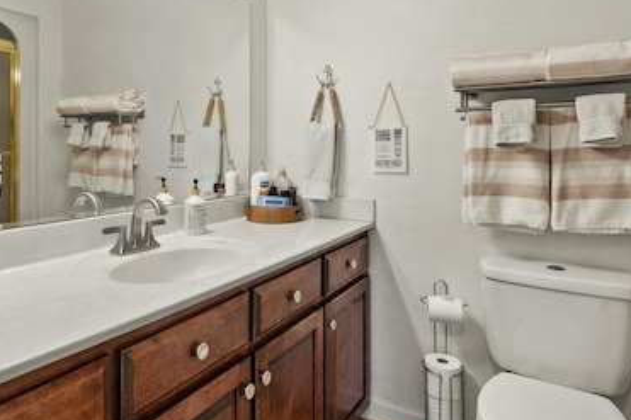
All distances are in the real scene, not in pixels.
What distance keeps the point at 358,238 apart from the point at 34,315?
51.4 inches

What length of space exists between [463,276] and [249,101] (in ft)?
3.98

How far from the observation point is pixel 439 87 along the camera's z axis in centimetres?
186

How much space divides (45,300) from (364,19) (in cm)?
167

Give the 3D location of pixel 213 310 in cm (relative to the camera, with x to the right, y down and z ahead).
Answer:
(-25, 24, 110)

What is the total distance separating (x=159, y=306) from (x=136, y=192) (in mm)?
817

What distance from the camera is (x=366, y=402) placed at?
2.12m

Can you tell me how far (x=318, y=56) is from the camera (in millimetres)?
2079

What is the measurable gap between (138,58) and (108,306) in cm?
102

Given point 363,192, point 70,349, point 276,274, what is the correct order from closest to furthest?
point 70,349 < point 276,274 < point 363,192

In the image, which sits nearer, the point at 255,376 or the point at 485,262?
the point at 255,376

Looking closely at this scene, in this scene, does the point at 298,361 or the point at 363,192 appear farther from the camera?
the point at 363,192

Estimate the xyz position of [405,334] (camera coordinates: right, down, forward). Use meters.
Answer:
(0.37, 0.52, 2.07)

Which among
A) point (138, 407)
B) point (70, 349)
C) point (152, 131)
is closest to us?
point (70, 349)

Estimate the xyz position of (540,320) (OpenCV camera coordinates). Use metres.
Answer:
(0.73, 0.35, 1.63)

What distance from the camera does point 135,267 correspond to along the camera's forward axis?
1325 mm

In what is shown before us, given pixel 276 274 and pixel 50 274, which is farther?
pixel 276 274

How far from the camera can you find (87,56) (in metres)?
1.34

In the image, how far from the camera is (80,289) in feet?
3.37

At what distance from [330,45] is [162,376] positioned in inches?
63.3

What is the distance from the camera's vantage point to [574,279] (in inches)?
62.0

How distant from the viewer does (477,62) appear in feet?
5.24

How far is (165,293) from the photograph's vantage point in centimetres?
101
